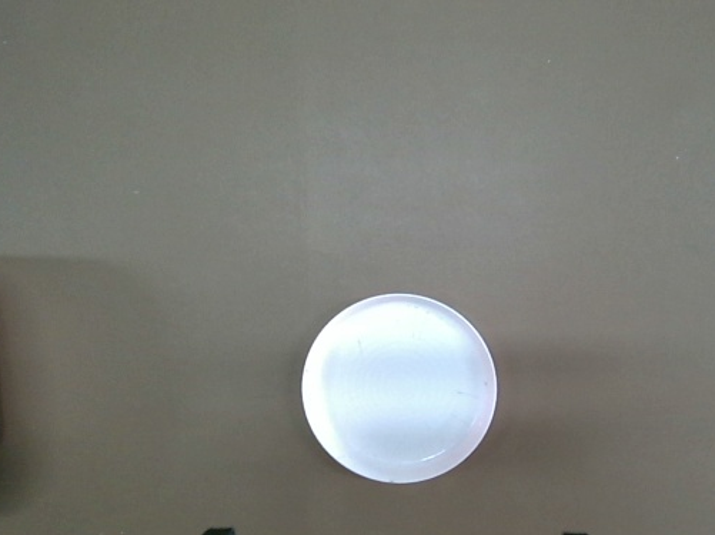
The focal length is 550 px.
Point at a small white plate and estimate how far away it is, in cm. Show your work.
Pixel: (400, 377)
Opposite edges: (303, 388), (495, 388)
Apparent span = 495 - 303 = 192 px
Real span ~ 18.5 cm
Distance = focal length * real span / apparent span = 550 * 18.5 / 192 = 53.0 cm
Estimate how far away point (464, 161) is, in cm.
51.5
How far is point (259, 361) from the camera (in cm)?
53.9
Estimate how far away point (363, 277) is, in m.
0.53
